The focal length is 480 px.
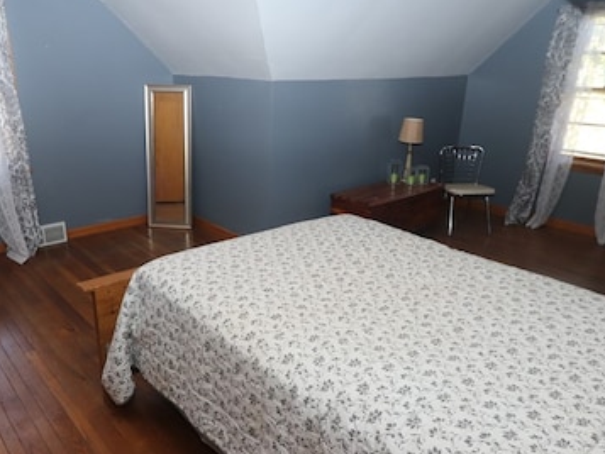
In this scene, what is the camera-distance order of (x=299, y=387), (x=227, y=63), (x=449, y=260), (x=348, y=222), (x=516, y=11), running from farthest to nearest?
(x=516, y=11) → (x=227, y=63) → (x=348, y=222) → (x=449, y=260) → (x=299, y=387)

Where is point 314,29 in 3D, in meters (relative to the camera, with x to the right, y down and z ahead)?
(0.06, -1.29, 3.25)

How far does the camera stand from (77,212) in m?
4.09

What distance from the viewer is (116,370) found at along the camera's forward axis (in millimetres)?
2008

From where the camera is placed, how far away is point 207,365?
164 cm

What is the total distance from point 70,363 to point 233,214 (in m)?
2.06

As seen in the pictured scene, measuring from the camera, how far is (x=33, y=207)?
3.66 meters

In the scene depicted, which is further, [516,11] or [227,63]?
[516,11]

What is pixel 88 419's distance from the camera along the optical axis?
6.70 ft

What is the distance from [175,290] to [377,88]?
312 centimetres

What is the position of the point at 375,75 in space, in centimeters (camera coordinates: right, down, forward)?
(60, -129, 425)

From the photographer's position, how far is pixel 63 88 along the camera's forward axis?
12.3 feet

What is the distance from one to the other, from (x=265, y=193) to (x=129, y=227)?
57.9 inches

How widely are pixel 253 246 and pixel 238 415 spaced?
88 cm

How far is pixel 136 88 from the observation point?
418cm

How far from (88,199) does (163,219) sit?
2.24ft

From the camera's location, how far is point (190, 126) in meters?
4.29

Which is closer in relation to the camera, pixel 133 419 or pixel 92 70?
pixel 133 419

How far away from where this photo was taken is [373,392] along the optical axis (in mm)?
1292

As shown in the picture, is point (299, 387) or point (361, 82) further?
point (361, 82)

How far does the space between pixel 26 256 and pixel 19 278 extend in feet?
1.04

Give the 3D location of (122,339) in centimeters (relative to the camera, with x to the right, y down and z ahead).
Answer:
(-77, 48, 198)

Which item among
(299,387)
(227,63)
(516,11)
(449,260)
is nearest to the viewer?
(299,387)
